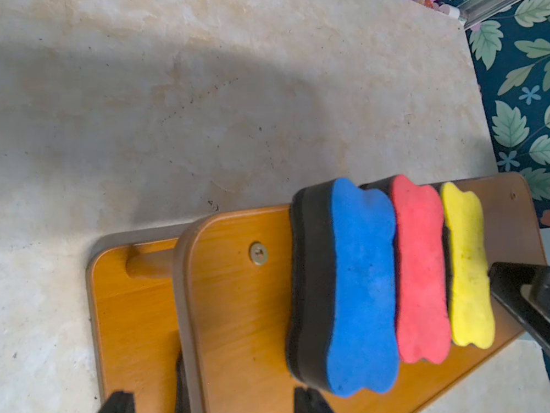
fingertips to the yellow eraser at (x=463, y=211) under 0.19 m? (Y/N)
Y

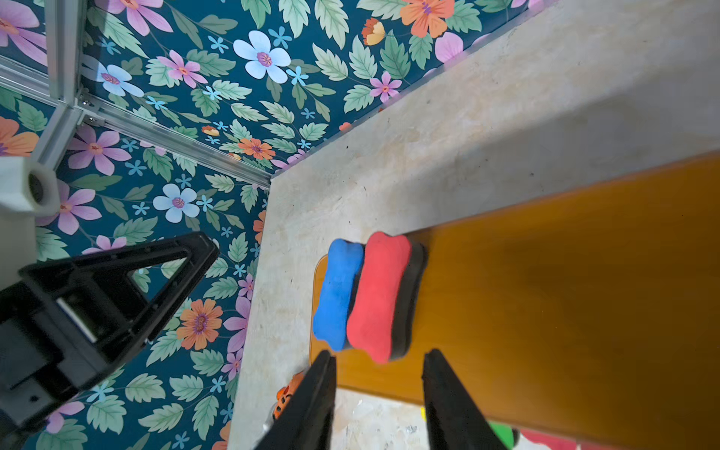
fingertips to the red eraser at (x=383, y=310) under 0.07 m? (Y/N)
Y

